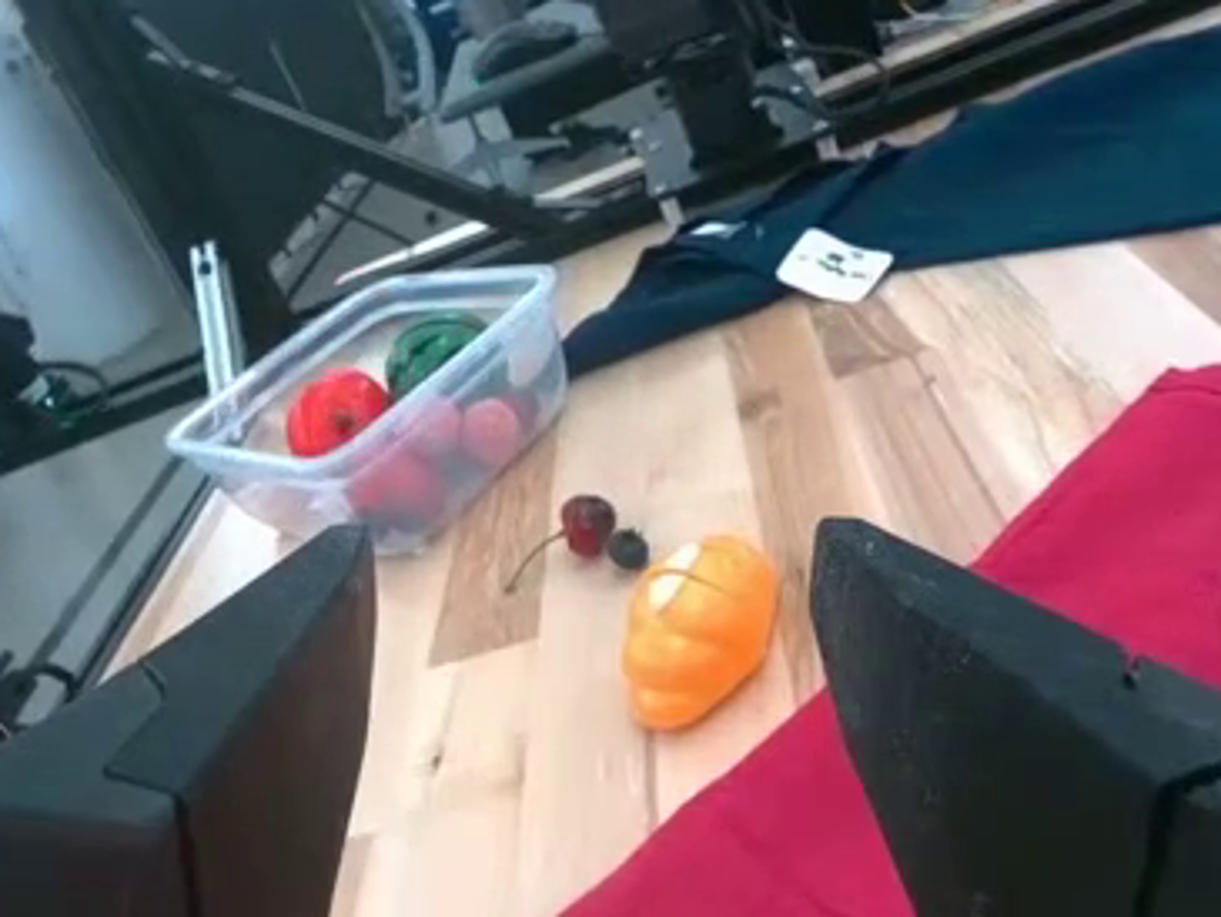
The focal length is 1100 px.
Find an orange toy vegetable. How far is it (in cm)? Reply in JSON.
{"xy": [707, 590], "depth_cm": 33.1}
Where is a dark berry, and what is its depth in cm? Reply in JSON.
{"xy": [590, 513], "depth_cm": 42.4}
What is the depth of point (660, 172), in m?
0.738
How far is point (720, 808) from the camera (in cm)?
29.0
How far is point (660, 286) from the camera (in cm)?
60.8
